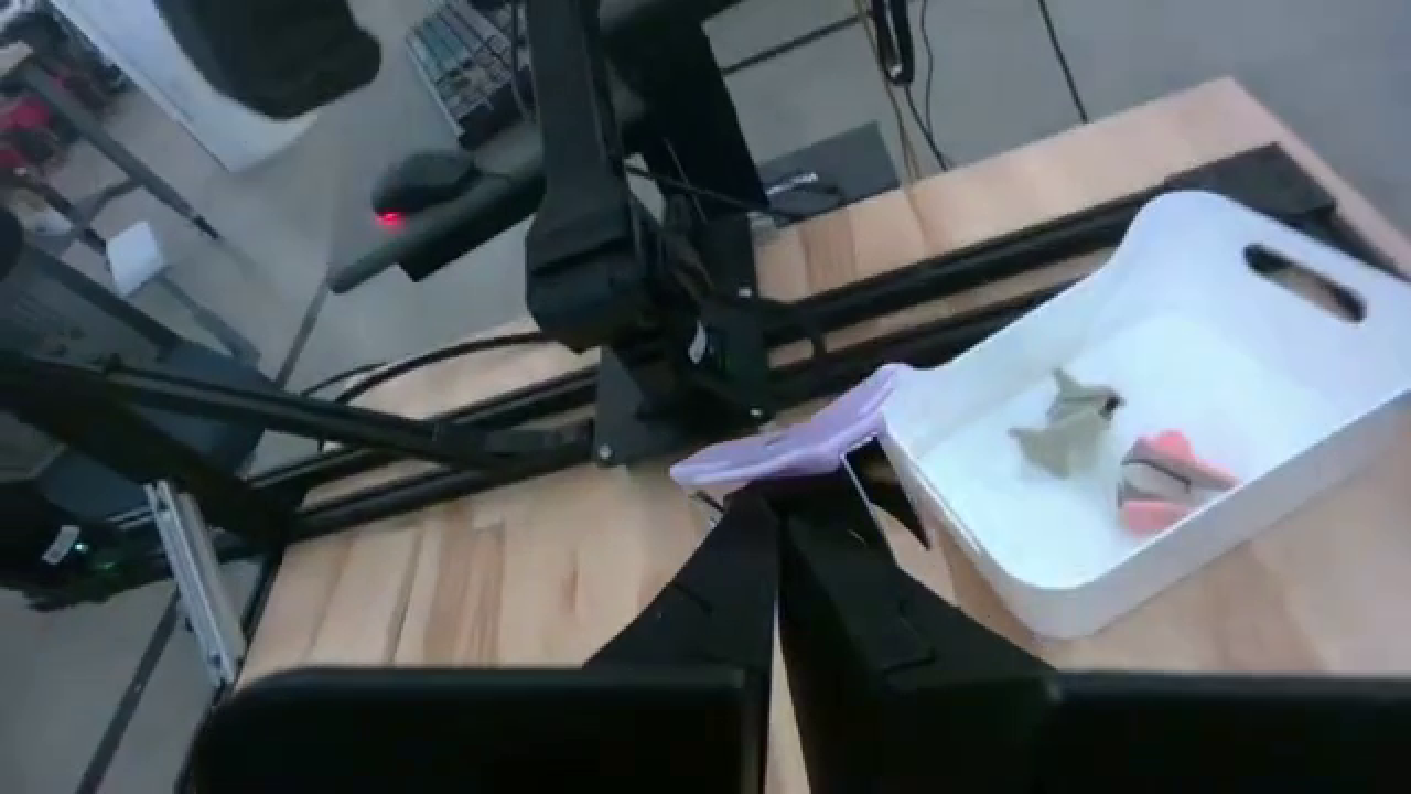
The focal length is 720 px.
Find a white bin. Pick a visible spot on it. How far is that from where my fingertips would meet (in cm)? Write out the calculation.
Where the fingertips would meet: at (775, 522), depth: about 10.9 cm
White bin: at (1242, 367), depth: about 35.5 cm
Ahead = object depth - fingertip depth = 35.5 - 10.9 = 24.6 cm
Right of the fingertips: about 25.8 cm
Down from the fingertips: about -3.5 cm
Total distance = sqrt(ahead^2 + right^2 + down^2) = sqrt(24.6^2 + 25.8^2 + (-3.5)^2) = 35.8 cm
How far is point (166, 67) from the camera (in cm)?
329.0
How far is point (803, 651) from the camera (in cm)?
8.4
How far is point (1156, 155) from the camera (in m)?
0.47
